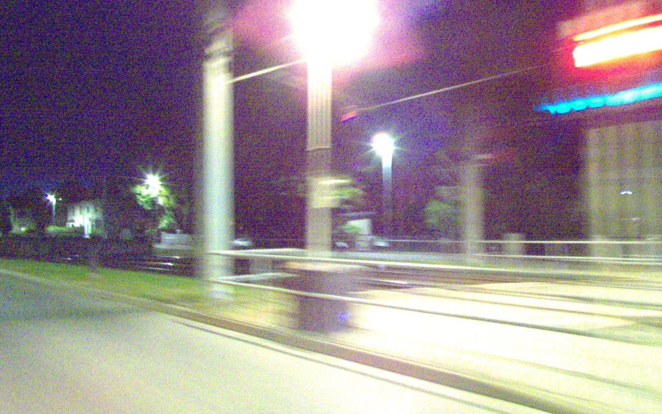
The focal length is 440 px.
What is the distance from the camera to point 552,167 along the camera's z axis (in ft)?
61.4

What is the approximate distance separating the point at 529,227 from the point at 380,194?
3189cm

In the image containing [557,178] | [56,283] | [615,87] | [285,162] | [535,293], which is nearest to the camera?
[615,87]

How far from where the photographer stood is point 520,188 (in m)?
20.3

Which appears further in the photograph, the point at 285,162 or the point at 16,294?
the point at 285,162

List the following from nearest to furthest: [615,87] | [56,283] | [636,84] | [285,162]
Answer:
1. [636,84]
2. [615,87]
3. [56,283]
4. [285,162]

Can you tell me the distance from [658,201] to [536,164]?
1487cm

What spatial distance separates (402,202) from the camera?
43830 mm

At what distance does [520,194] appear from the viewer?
66.6 feet

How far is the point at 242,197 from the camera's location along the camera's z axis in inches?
1390

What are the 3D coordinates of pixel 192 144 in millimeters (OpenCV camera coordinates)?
(-12592, -5557, 41667)

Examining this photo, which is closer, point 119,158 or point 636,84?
point 636,84

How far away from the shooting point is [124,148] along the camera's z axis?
153 ft

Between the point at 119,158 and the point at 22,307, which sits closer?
the point at 22,307

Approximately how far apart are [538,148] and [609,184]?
1438cm

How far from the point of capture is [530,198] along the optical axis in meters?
19.1

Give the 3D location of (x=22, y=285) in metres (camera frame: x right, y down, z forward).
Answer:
(-8.30, 2.07, 12.55)

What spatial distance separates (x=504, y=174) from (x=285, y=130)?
1537cm

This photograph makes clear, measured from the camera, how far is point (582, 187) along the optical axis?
19.6 meters

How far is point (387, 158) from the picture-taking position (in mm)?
25667

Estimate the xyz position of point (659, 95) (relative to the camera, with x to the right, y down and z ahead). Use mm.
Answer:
(2677, -888, 3470)

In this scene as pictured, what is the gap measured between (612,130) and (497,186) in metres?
18.9

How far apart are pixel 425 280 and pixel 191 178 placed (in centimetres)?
3218
